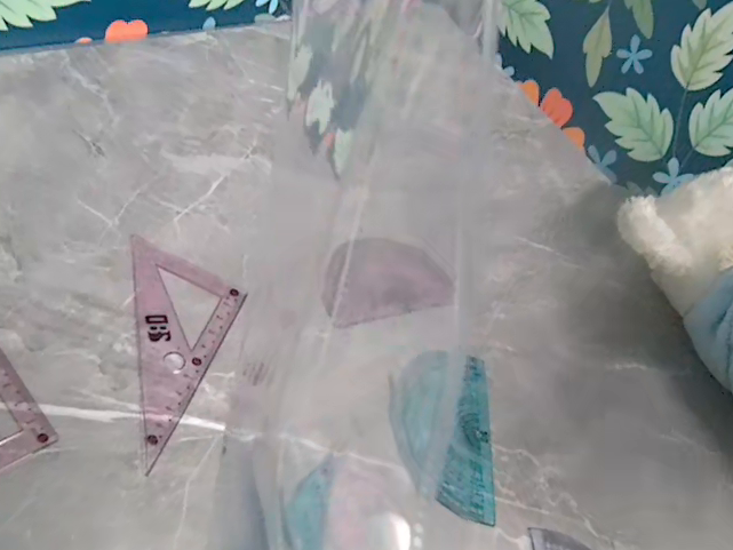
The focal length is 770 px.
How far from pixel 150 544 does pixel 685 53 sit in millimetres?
543

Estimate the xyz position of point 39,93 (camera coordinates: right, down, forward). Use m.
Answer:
(-0.194, -0.099, 0.459)

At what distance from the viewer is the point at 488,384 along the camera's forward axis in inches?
17.28

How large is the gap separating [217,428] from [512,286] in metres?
0.228

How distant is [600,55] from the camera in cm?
68.8

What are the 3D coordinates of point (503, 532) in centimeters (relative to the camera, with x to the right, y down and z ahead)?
(6.8, 12.2, 37.8)

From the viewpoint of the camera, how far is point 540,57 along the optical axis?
0.731 metres

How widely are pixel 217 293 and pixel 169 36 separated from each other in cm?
21.1

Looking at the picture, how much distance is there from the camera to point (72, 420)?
334mm

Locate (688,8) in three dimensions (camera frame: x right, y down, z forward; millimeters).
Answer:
(251, -192, 623)

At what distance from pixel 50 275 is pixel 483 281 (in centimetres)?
25.9

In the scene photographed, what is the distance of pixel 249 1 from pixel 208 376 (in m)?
0.329

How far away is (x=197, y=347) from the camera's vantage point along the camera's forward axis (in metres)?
0.384

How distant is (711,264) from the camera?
48.4cm

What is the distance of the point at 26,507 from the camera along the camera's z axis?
0.304 metres

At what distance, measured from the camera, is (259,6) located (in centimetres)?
60.7

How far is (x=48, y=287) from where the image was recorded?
1.230 ft
